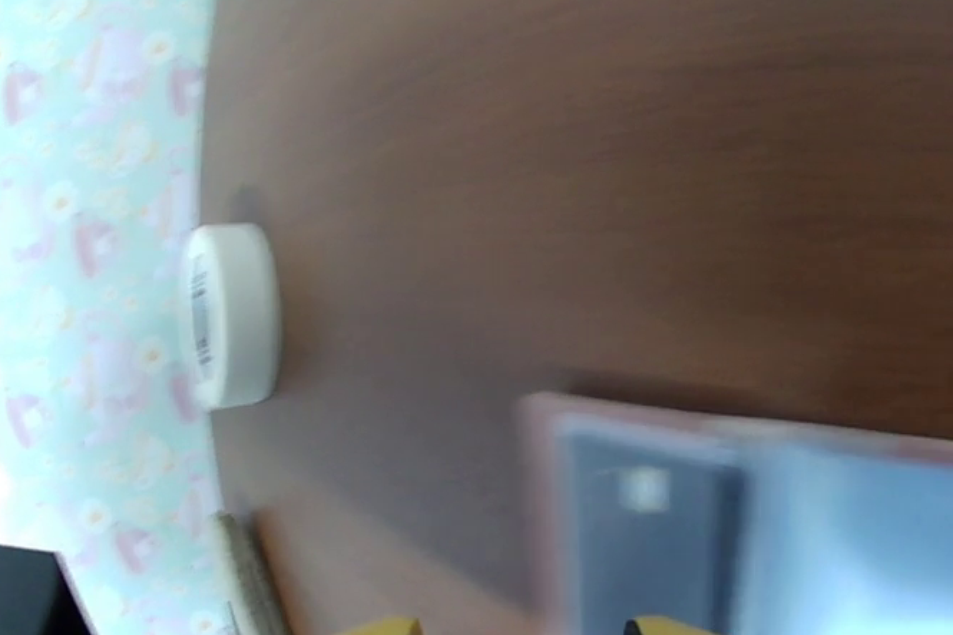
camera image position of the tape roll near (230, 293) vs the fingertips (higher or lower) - Higher.
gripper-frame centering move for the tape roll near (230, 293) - Left 17.9 centimetres, down 3.9 centimetres.
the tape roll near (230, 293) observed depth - 30.6 centimetres.
